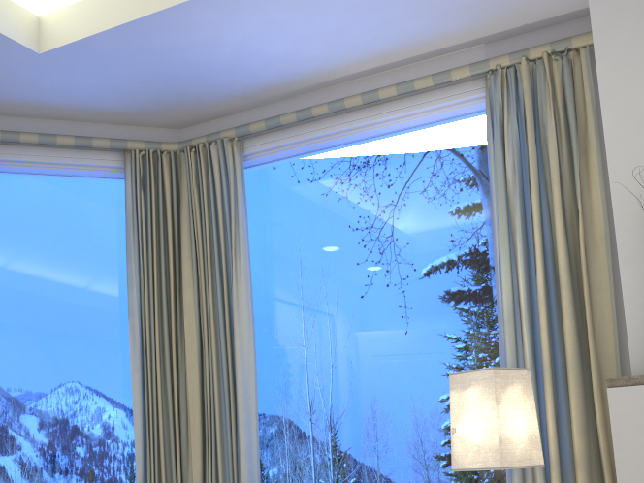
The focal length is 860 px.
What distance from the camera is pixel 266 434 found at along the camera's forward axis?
3596 mm

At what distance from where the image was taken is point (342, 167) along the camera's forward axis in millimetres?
3697

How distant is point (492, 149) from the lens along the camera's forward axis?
129 inches

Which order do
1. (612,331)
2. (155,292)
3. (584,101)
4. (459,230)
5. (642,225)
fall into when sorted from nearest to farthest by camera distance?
(642,225) → (612,331) → (584,101) → (459,230) → (155,292)

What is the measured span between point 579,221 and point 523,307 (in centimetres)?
35

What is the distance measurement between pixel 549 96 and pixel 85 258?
206 cm

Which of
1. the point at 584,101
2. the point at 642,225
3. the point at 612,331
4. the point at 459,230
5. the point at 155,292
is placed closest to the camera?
the point at 642,225

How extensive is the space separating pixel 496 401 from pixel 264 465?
4.22 feet

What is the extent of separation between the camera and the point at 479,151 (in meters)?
3.43

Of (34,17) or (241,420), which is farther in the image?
(241,420)

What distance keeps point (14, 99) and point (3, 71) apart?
0.84ft

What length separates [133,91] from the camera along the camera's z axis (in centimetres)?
363

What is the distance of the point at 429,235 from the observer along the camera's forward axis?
3.45m

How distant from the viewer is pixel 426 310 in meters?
3.39

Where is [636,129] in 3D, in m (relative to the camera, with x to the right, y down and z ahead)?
(0.97, -0.34, 2.72)

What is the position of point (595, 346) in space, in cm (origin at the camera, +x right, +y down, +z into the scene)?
(93, 36, 292)

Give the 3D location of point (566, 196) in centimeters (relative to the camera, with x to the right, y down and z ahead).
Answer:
(87, -16, 310)

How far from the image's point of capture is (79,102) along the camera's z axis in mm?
3693

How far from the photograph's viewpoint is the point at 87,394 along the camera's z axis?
365cm

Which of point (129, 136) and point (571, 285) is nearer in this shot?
point (571, 285)

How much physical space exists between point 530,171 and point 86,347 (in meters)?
1.99

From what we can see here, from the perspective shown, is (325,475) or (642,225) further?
(325,475)

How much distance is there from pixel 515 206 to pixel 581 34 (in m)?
0.65
